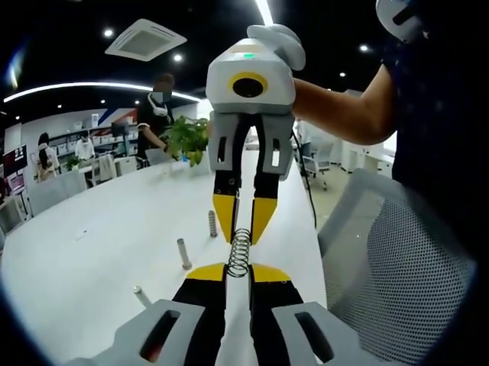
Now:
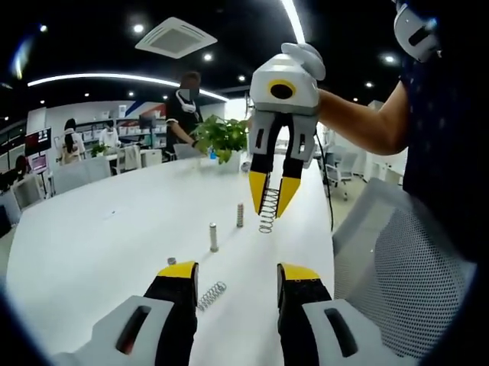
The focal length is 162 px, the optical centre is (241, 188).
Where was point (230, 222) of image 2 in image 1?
[203, 231]
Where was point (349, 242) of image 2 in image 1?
[337, 240]
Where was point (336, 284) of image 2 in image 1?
[327, 284]
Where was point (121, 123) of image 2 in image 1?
[94, 132]
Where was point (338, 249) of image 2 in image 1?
[325, 249]
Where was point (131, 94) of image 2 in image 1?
[103, 101]
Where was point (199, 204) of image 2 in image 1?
[171, 213]
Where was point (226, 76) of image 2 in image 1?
[197, 76]
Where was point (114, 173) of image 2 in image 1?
[91, 185]
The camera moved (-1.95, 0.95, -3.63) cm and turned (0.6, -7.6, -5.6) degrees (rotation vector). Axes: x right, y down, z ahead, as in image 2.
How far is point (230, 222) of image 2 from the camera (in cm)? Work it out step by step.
Same point in image 1: (203, 231)
Lens distortion: small
Without the rotation = (203, 231) rotated by (-0.6, 7.6, 5.6) degrees = (221, 229)
Disparity in x = 221 - 230 = -9 px, too small to triangulate
Depth by eye ≈ 39.3 cm
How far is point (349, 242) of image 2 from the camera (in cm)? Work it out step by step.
Same point in image 1: (337, 240)
Lens distortion: too large to triangulate
Depth by eye ≈ 27.5 cm
